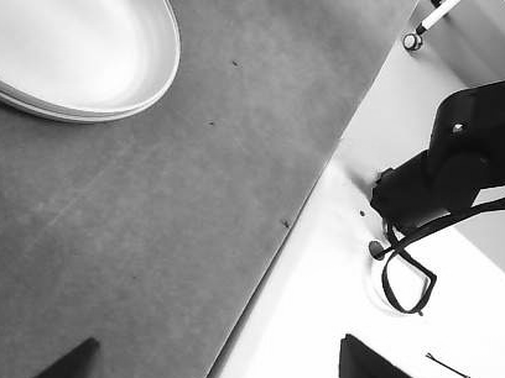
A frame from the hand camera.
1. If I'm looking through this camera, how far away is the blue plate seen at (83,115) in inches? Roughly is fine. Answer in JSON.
{"value_in": 15}
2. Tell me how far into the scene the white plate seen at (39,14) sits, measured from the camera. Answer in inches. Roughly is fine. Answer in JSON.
{"value_in": 17}
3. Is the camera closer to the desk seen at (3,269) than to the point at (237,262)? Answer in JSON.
{"value": true}
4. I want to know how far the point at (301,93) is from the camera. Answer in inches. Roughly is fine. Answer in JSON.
{"value_in": 22}
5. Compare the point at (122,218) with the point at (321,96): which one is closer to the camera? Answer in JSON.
{"value": "point at (122,218)"}
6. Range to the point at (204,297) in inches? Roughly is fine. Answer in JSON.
{"value_in": 16}
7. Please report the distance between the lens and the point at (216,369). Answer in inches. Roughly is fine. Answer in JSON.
{"value_in": 15}
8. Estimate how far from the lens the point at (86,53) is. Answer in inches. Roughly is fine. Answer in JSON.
{"value_in": 17}
